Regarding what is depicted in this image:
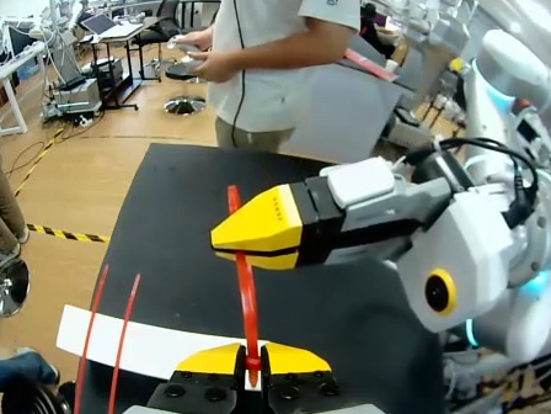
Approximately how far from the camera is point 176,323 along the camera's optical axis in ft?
1.20

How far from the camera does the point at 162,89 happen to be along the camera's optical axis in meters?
2.29

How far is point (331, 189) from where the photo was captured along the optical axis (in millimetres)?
127

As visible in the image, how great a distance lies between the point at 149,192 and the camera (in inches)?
20.29

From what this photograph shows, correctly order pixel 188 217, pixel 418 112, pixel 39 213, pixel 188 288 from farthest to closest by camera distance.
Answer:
1. pixel 418 112
2. pixel 39 213
3. pixel 188 217
4. pixel 188 288

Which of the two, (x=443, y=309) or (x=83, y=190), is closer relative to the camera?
(x=443, y=309)

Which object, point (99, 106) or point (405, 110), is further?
point (405, 110)

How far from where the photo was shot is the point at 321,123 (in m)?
1.72

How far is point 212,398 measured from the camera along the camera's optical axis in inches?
2.19

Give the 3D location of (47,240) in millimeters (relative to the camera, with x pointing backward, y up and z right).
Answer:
(-1098, -164, -1347)

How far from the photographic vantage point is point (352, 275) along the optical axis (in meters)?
0.48

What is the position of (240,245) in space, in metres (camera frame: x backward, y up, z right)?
(-0.131, -0.020, -0.018)

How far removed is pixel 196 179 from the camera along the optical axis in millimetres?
562

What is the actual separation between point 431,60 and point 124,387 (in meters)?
2.54

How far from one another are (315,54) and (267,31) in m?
0.13

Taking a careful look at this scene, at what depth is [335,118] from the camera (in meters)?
1.68

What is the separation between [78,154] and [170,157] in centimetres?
160.4

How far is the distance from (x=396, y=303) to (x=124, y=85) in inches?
113.64

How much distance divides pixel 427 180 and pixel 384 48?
13.110 ft

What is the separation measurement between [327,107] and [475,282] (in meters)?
1.68

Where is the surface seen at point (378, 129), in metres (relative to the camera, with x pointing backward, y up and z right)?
(-1.725, 0.562, 0.740)

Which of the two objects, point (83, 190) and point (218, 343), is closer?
point (218, 343)

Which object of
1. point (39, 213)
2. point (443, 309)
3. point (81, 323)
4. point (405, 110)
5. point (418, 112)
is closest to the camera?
point (443, 309)
